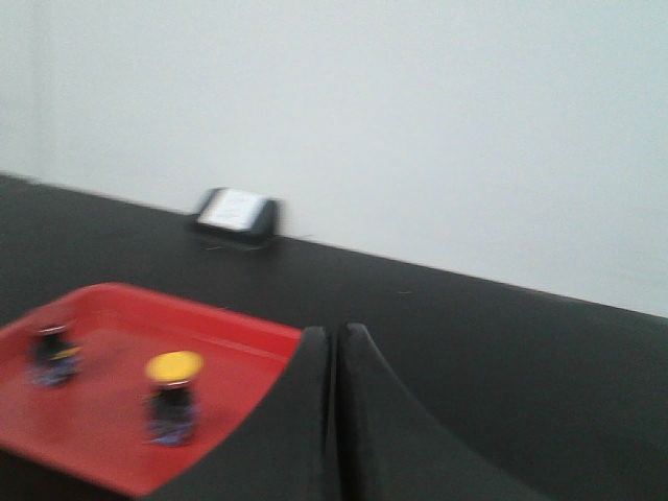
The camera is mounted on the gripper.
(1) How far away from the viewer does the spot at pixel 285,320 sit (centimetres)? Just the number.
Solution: 70.9
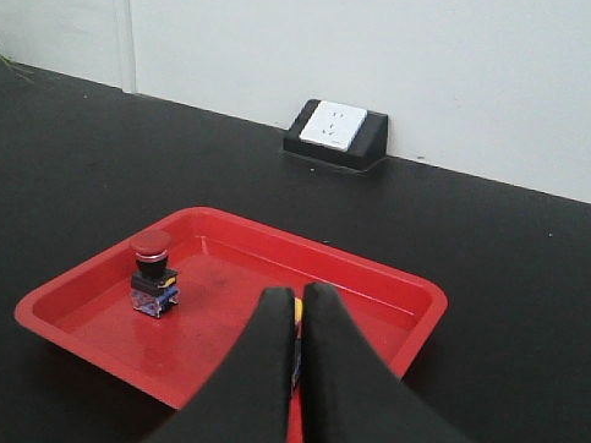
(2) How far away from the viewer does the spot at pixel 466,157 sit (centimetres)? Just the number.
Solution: 92.3
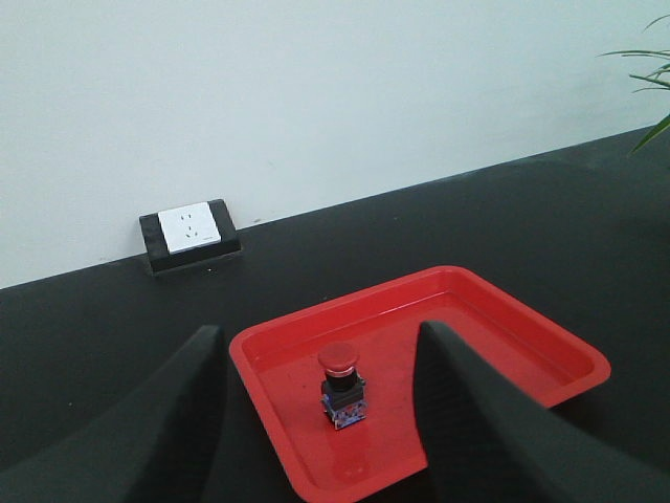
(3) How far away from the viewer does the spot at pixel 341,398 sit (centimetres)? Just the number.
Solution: 48.3
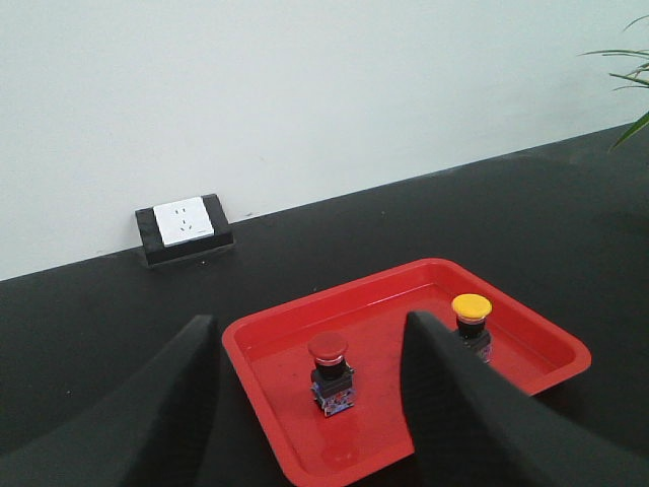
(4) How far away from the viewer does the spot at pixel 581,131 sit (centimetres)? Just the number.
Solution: 129.3
